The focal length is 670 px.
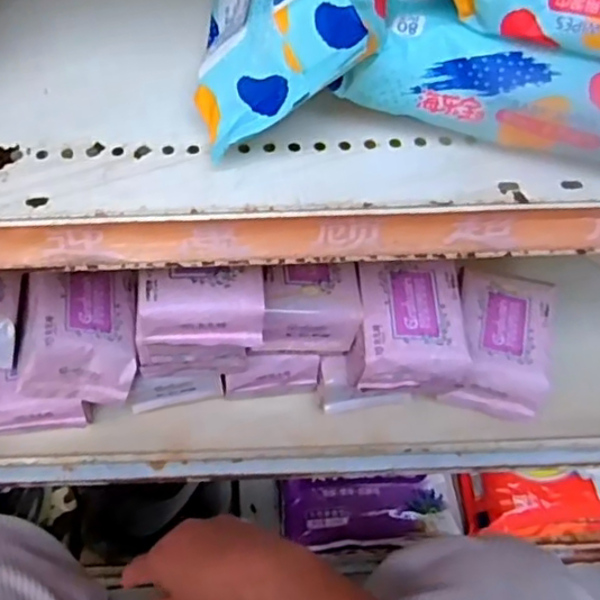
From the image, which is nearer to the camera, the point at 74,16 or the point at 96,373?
the point at 74,16

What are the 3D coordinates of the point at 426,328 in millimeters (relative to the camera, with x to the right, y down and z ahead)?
(88, 20, 483)

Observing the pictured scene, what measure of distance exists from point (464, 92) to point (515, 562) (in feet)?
0.997

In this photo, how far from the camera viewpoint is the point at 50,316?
18.07 inches

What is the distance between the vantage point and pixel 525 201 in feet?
1.056

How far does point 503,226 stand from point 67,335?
297 mm

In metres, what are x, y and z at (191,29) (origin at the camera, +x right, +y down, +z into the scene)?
(-0.061, -0.150, 0.366)

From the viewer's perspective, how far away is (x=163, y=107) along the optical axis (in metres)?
0.341

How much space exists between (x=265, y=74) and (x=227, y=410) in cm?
37.0

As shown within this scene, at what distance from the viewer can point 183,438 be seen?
58.0 cm

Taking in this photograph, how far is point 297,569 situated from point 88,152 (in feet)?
0.881

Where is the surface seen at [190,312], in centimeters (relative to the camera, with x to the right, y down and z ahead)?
(-6.7, 0.8, 40.4)

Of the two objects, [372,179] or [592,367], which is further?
[592,367]

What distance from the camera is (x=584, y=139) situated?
0.300 metres

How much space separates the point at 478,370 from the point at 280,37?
1.133 feet

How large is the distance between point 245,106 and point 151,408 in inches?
12.35

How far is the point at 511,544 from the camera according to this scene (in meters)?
0.463

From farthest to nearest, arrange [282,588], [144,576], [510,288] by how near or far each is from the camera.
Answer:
[510,288]
[144,576]
[282,588]

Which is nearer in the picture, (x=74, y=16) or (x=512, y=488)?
(x=74, y=16)

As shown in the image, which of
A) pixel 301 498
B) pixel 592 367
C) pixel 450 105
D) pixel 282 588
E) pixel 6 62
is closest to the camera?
pixel 450 105

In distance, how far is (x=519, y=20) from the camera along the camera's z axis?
28.4 cm

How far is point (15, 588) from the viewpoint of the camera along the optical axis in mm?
475

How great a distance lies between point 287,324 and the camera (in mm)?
479
